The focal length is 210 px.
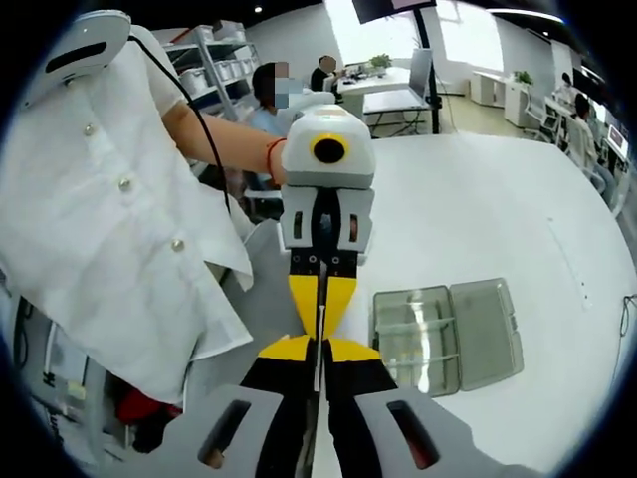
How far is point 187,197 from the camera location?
7.94 inches

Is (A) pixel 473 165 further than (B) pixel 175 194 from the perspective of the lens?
Yes

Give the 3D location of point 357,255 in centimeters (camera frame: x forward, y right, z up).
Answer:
(16.5, 3.0, -0.9)

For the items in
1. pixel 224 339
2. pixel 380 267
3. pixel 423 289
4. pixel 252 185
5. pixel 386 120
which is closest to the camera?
pixel 224 339

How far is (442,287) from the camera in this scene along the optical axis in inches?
10.48

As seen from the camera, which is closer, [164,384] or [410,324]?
[164,384]

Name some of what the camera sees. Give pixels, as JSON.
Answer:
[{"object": "clear divider", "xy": [320, 334]}]

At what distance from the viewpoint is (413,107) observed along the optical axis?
0.614 metres

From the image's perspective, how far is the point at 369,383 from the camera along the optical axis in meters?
0.063

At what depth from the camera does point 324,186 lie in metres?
0.178

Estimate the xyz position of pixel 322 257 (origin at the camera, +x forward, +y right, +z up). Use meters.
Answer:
(0.165, 0.003, -0.011)

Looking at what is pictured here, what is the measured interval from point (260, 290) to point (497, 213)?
1.711 ft

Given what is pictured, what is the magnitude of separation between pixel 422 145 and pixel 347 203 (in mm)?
622

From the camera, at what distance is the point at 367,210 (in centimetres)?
17.1

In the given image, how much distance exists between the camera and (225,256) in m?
0.211

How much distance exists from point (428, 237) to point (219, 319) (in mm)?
385

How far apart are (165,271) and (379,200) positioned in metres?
0.453

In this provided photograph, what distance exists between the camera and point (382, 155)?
614 millimetres
